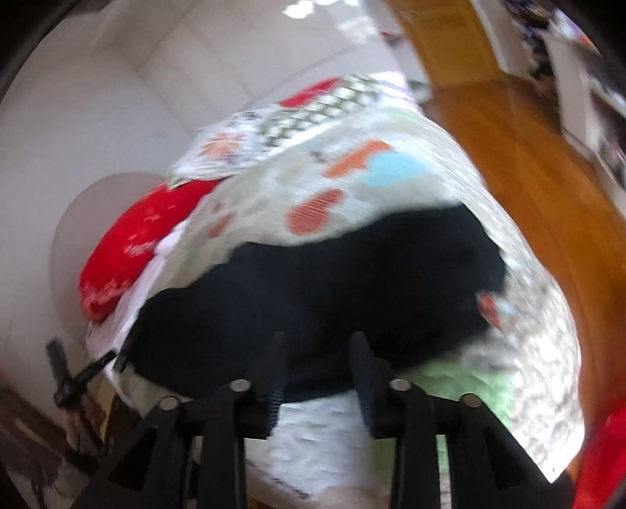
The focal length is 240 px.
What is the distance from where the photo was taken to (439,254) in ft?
0.564

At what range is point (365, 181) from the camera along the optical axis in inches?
12.21

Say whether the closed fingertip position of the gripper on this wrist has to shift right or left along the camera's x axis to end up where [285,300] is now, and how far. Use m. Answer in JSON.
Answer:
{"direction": "left", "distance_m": 0.031}

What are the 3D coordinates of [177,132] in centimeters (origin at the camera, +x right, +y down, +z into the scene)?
(-145.0, -154.0, 191.7)

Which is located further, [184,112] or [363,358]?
[184,112]

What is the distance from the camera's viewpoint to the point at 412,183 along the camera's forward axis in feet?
0.876

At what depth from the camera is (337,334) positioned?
0.629 ft

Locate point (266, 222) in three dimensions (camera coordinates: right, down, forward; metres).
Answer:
(-0.082, -0.095, 0.402)

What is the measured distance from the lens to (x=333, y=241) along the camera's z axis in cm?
25.1

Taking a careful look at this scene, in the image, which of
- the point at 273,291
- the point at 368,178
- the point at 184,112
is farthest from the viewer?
the point at 184,112

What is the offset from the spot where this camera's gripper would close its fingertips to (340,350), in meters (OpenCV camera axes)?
(0.019, 0.020, 0.053)

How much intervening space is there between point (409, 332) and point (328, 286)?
91 millimetres

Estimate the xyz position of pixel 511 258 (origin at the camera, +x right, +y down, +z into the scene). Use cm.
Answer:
(18.9, -1.9, 17.5)

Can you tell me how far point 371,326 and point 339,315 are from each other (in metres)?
0.034

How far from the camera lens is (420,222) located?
198 mm

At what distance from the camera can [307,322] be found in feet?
0.703

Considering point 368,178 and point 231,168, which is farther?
point 231,168

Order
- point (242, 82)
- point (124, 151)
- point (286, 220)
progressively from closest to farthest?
point (286, 220) → point (124, 151) → point (242, 82)

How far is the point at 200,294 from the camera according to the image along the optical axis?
0.333 meters

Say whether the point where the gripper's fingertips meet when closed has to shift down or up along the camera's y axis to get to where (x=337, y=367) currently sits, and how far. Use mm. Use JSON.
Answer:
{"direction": "down", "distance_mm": 31}

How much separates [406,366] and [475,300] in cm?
6.9

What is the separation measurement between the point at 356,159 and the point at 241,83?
85.31 inches

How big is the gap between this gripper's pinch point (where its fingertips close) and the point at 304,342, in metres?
0.080

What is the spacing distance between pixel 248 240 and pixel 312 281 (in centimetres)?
21.0

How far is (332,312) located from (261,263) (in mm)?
133

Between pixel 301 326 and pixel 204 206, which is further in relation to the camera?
pixel 204 206

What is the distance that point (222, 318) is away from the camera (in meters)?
0.281
